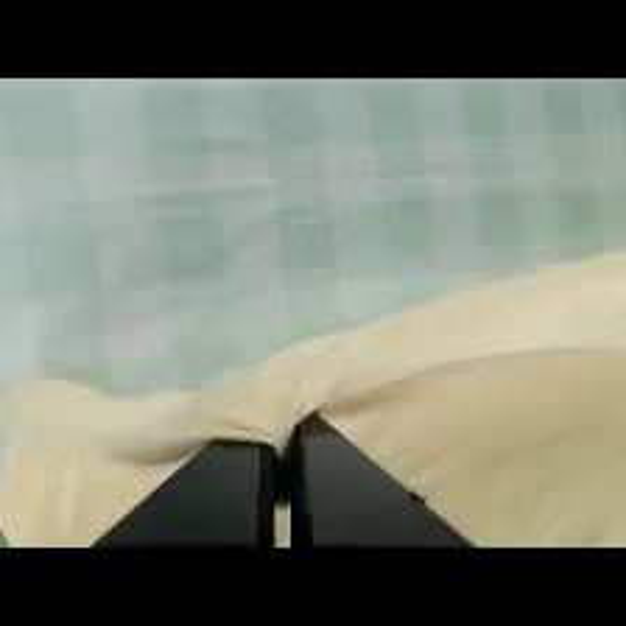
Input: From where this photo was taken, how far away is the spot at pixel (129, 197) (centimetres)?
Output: Approximately 39.7 cm.
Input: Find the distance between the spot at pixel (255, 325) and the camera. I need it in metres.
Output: Approximately 0.421 m.
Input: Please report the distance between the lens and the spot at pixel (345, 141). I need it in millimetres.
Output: Approximately 450 mm.
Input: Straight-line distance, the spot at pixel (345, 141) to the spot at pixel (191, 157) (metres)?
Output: Approximately 0.107 m.
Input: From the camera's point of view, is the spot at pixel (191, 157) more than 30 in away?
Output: No.
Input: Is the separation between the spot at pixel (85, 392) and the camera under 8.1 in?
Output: No.
